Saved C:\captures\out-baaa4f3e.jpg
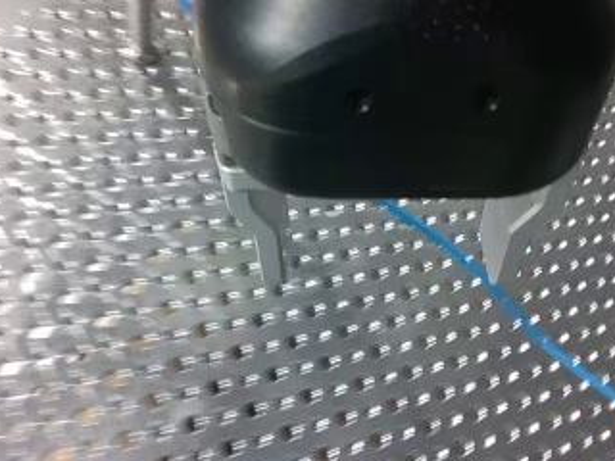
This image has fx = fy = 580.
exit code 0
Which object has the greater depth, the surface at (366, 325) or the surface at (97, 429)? The surface at (366, 325)
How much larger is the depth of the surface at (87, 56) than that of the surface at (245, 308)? 1.8 in
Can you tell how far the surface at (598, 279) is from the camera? 13.9 in
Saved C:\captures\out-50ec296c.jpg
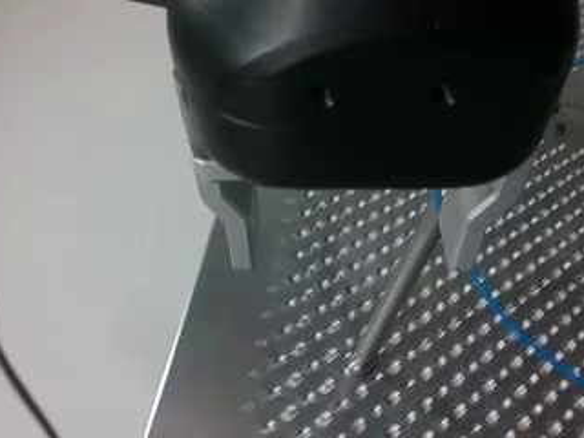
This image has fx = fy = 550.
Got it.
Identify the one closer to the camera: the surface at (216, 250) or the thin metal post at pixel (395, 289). The thin metal post at pixel (395, 289)
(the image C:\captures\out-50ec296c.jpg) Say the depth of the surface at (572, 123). 20.9 in
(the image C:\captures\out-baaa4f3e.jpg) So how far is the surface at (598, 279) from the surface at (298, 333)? 7.7 in
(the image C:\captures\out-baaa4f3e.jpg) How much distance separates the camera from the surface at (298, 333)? 11.7 in
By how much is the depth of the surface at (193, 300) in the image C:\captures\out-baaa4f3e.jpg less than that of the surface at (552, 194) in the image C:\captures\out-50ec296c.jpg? 6.7 in
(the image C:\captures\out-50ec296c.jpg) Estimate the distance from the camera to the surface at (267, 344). 13.3 in
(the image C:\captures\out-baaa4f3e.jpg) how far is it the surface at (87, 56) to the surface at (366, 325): 8.5 in
